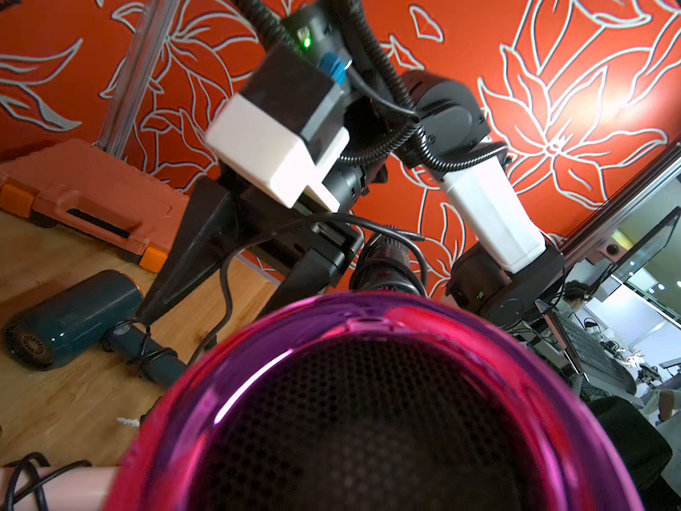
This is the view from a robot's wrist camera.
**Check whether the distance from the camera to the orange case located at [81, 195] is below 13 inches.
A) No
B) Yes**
A)

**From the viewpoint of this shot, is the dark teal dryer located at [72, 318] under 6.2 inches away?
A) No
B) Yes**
A)

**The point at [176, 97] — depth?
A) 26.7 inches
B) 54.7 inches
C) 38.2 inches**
A)

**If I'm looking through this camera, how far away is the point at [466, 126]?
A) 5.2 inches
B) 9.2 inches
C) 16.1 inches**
B)

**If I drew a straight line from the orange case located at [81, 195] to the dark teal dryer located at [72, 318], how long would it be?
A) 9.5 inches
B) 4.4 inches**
A)

